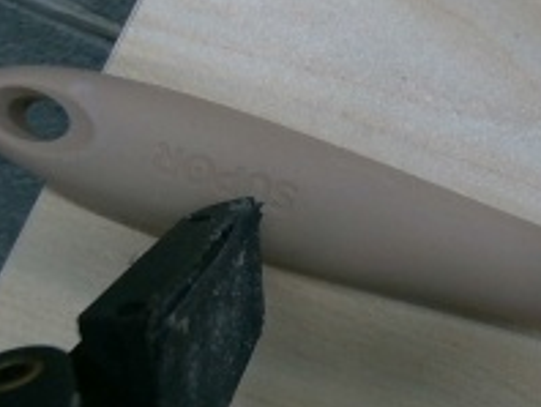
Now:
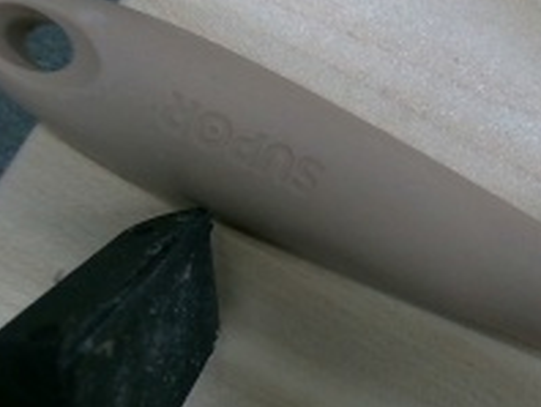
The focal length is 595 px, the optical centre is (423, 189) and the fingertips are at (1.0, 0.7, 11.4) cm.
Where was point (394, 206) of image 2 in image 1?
[367, 211]
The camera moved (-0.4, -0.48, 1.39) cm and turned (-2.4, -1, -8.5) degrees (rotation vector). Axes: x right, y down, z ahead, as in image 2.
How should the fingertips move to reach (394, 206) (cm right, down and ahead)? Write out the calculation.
Same point in image 1: (367, 211)
Lens distortion: small
Without the rotation = (367, 211) rotated by (2.4, 1, 8.5) degrees = (377, 178)
Parallax in y = 178 - 206 = -28 px
Pixels from centre = 178 - 189 = -11 px
Depth = (focal length * move down - pixels from centre * move ahead) / parallax = (595 * (-0.48) - (-11) * 1.39) / (-28) = (-285.6 - (-15.29)) / (-28) = -270.31 / (-28) = 9.7 cm
Right of the camera = (x - centre x) * depth / focal length = (394 - 423) * 9.7 / 595 = -0.5 cm
Down from the camera = (y - centre y) * depth / focal length = (206 - 189) * 9.7 / 595 = 0.3 cm
From the fingertips = (right, down, depth) - fingertips = (-0.5, 0.3, 9.7) - (1.0, 0.7, 11.4) = (-1.5, -0.4, -1.7) cm
Between the fingers? yes
